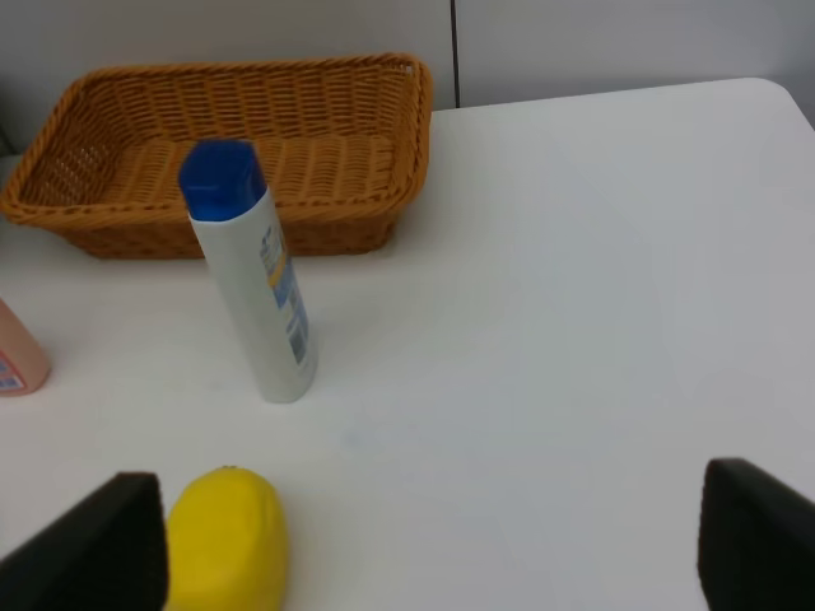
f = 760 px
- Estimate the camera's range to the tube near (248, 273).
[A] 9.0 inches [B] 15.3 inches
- B
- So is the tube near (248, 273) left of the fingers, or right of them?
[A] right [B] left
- B
